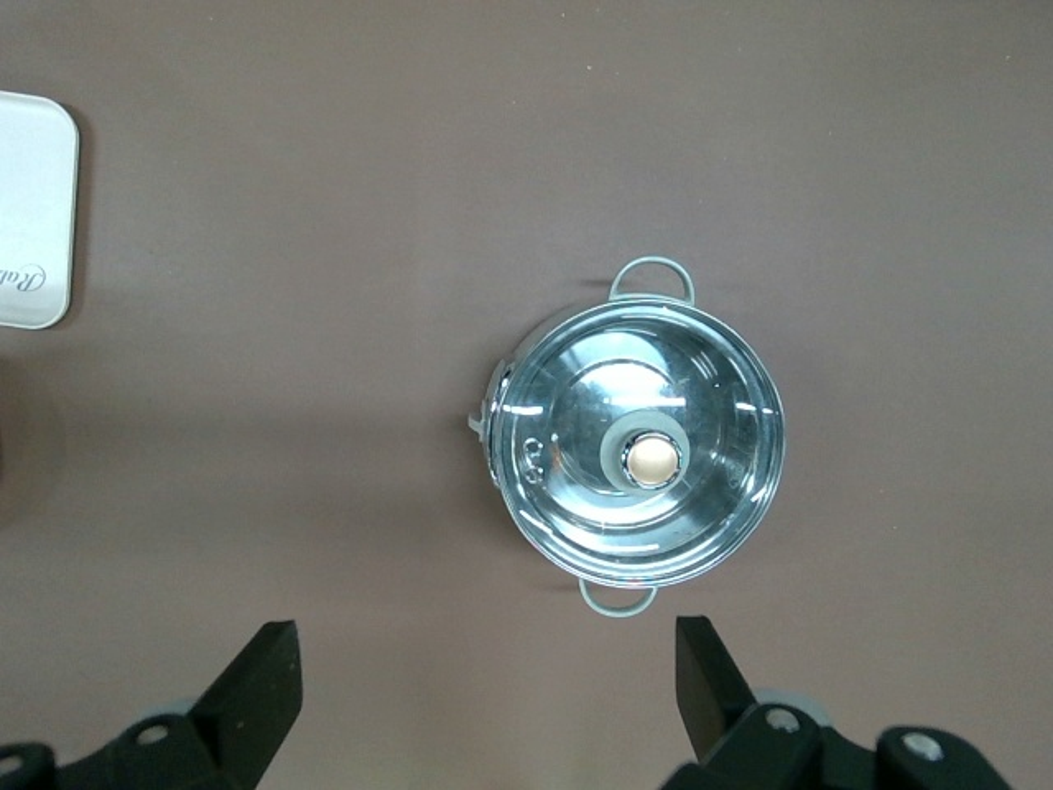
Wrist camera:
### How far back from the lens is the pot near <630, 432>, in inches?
That's 19.1 in.

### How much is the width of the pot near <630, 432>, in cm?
That'd be about 24.5 cm.

